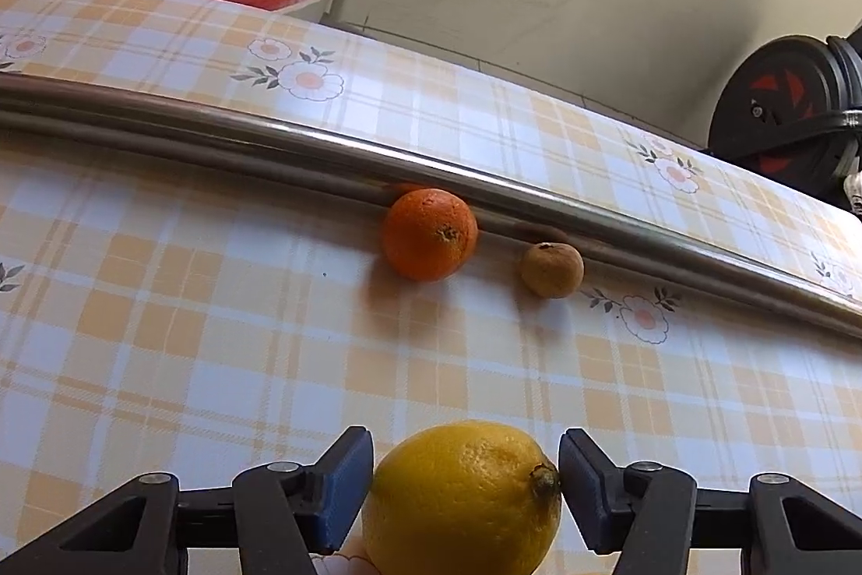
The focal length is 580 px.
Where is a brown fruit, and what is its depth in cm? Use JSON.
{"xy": [552, 267], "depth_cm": 26.1}
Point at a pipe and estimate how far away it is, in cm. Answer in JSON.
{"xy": [163, 131], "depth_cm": 22.2}
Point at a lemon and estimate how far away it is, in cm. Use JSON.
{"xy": [463, 513], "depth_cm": 13.2}
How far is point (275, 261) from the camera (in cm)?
23.0
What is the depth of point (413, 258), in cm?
23.5
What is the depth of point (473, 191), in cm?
26.2
